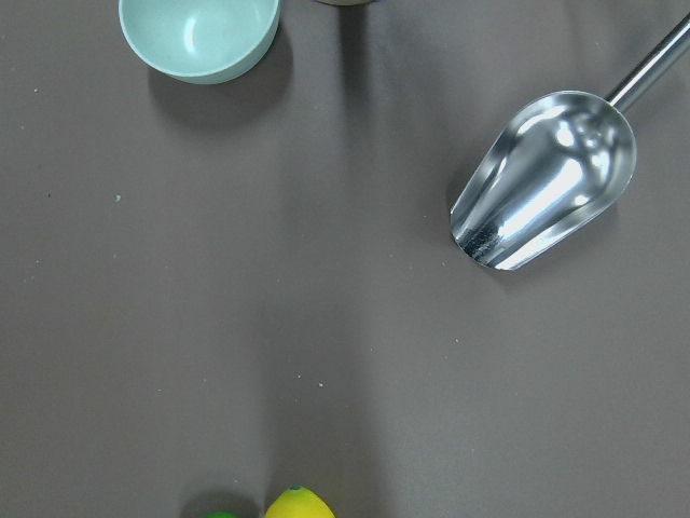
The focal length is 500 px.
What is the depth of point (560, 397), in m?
0.392
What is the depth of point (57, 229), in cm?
45.5
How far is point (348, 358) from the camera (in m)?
0.414
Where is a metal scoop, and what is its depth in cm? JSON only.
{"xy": [559, 164], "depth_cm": 38.5}
